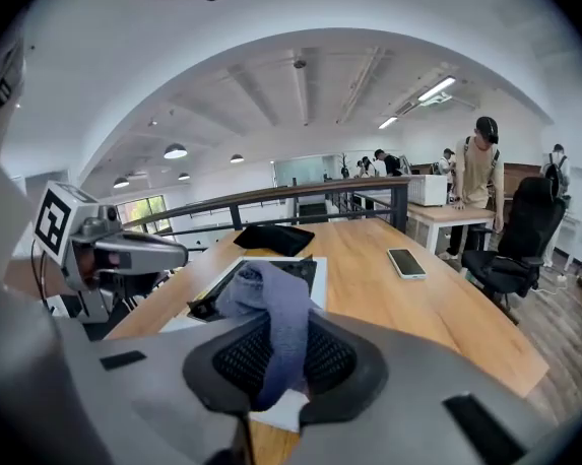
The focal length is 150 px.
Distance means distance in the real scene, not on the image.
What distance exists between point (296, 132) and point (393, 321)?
21.587 feet

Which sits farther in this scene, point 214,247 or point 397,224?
point 397,224

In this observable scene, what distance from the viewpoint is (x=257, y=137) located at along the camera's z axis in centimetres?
550.3

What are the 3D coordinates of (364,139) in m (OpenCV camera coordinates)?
(2.928, -3.735, 5.238)

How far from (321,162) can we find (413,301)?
6.807 m

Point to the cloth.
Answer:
(270, 312)

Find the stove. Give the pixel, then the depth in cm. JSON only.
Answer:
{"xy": [305, 268], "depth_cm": 33.8}

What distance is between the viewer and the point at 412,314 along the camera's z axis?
247 millimetres

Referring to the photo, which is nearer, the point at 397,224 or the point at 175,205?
the point at 397,224

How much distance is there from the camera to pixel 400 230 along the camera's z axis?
100.1 centimetres

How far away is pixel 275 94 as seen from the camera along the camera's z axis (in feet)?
11.330

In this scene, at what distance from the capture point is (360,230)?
2.411 ft

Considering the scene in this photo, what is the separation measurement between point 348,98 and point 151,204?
818.9 centimetres

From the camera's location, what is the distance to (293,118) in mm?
4997

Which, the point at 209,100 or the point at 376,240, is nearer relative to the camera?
the point at 376,240

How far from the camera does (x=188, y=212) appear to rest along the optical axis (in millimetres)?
1203

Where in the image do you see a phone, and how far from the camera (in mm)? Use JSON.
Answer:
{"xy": [407, 261], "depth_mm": 403}

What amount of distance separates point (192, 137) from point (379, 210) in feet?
20.124

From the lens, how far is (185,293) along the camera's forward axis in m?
0.416

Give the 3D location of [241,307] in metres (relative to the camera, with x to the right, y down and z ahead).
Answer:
(-0.036, 0.054, 0.101)
